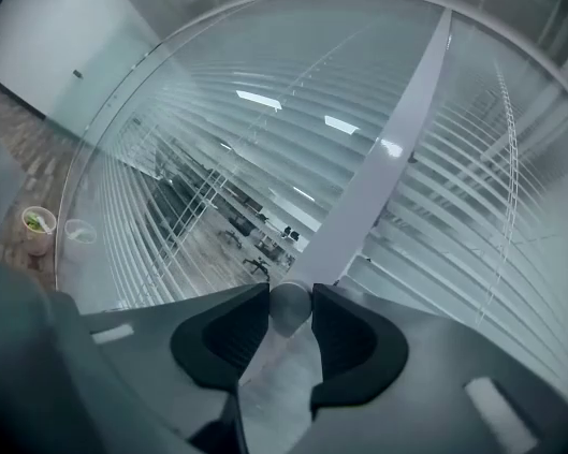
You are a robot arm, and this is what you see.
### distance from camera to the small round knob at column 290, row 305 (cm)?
The depth is 11.2 cm.

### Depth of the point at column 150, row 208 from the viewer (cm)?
Roughly 22.9 cm.

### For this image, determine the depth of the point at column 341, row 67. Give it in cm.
Looks like 17.1 cm.

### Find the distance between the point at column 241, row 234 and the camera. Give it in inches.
Close to 6.6 in.

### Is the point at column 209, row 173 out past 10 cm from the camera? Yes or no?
Yes

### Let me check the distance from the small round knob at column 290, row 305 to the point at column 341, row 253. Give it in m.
It's about 0.052 m.

